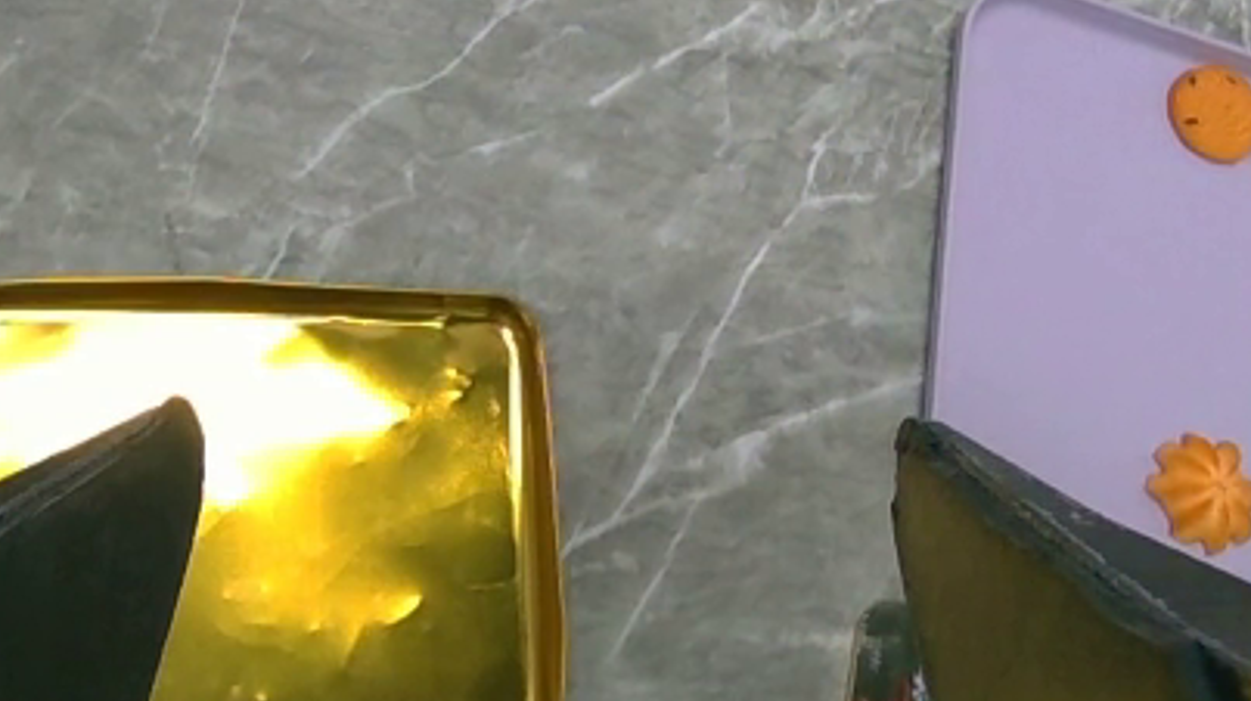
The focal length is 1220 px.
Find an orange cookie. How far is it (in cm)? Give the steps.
Location: (1212, 103)
Edge pixels: (1194, 69), (1240, 160)
Size in pixels = √((1240 - 1194)² + (160 - 69)²) = 102 px
Real size ≈ 4.1 cm
Depth = focal length × real size / size in pixels = 1220 × 4.1 / 102 = 49.0 cm
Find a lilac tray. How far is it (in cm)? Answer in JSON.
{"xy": [1137, 296], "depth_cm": 45.8}
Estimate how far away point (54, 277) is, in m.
0.350
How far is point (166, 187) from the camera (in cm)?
37.6
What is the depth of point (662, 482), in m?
0.391
